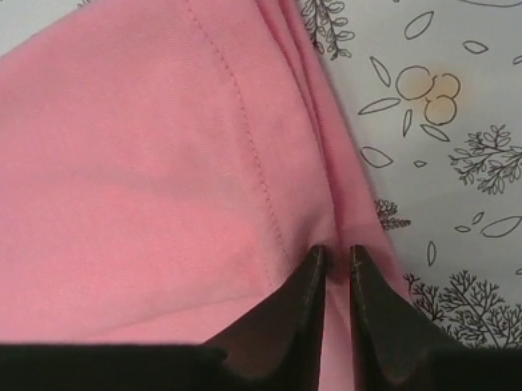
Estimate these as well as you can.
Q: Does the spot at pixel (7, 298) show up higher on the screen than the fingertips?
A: No.
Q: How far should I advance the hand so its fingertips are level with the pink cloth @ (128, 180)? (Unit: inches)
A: 1.1 inches.
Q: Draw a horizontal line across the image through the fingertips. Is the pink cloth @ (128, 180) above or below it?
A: Above.
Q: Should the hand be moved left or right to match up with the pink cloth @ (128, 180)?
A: Left.
